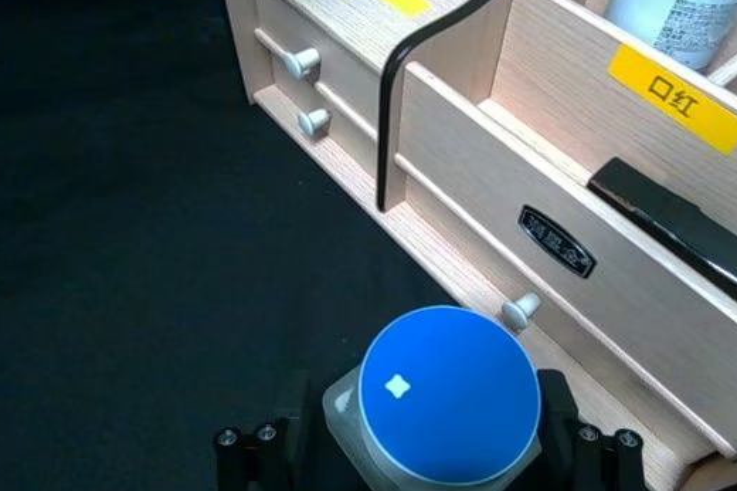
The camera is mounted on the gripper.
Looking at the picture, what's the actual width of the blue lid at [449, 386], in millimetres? Something like 52 mm.
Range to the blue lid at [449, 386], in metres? 0.164 m.
